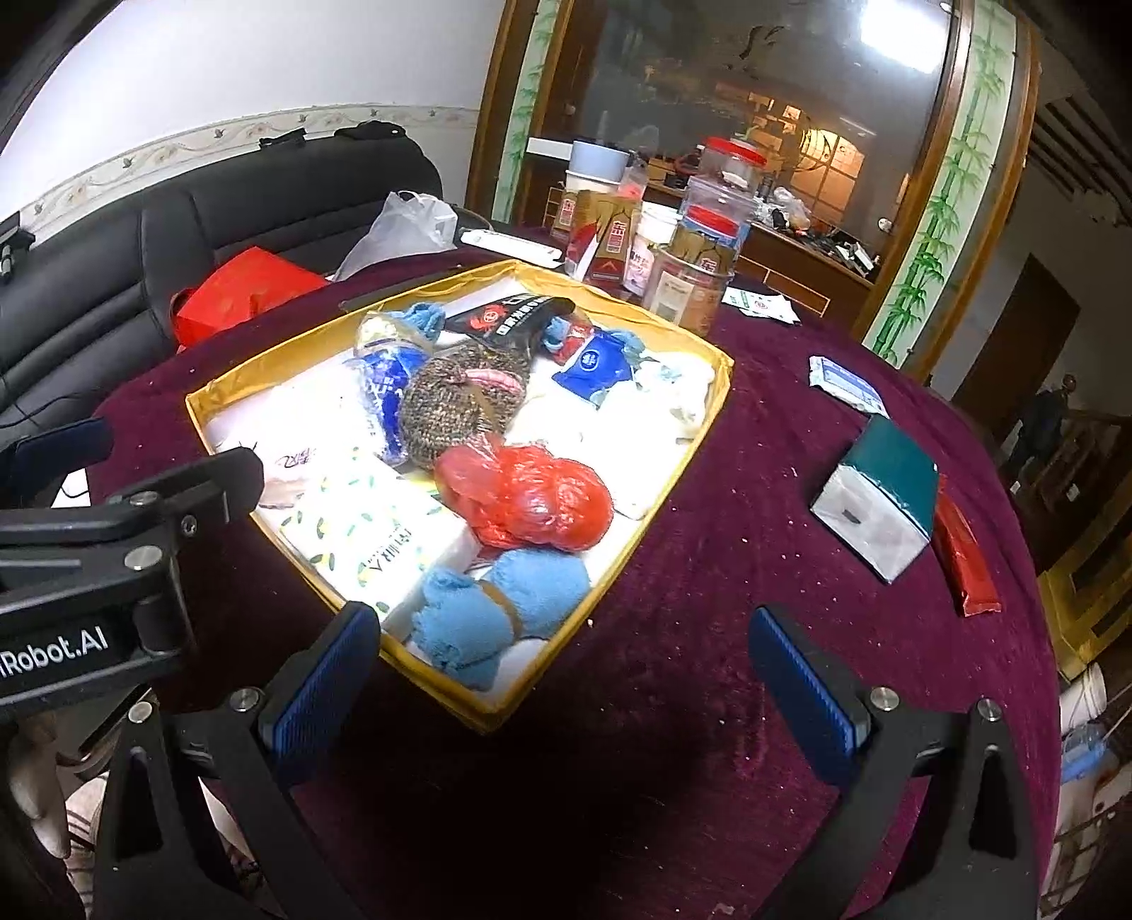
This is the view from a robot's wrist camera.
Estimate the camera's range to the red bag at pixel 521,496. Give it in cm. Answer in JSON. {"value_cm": 15.6}
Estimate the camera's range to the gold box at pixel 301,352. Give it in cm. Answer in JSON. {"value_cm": 23.5}
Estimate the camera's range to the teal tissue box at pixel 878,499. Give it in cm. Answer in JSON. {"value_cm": 23.4}
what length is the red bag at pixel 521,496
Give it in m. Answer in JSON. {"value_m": 0.071}
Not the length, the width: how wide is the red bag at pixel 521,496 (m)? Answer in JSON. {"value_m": 0.041}
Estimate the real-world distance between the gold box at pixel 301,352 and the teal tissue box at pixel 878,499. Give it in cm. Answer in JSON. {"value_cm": 38.9}
